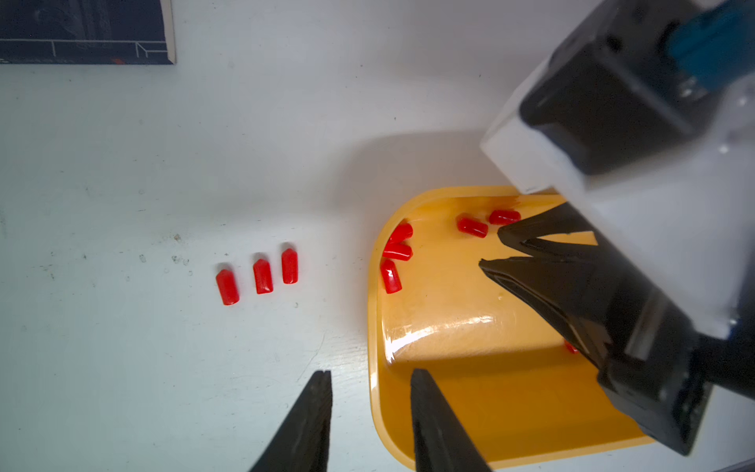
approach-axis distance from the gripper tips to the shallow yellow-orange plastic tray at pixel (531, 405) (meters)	0.062
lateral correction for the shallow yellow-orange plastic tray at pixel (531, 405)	right
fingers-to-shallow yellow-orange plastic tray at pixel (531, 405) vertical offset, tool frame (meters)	0.114 down
